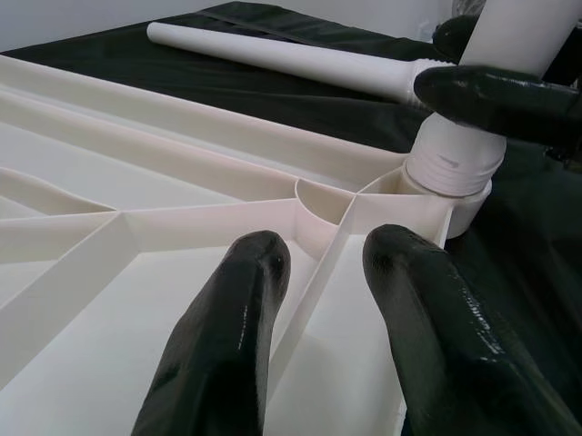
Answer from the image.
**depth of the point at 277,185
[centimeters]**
21.3 centimeters.

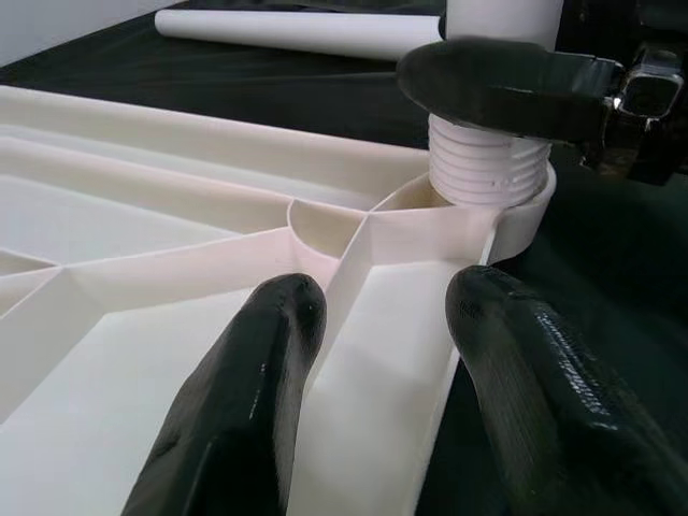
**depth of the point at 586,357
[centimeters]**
6.3 centimeters.

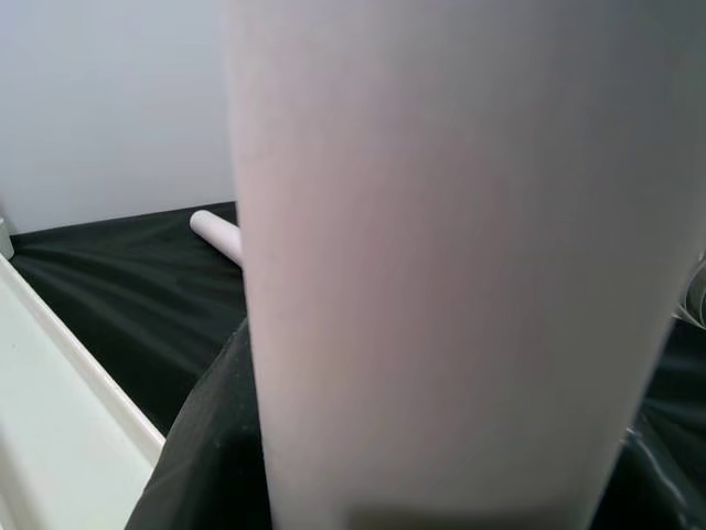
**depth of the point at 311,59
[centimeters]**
4.5 centimeters.

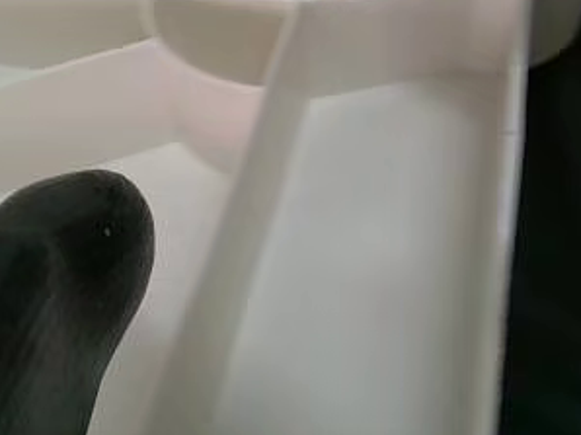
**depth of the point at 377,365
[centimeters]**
16.8 centimeters.

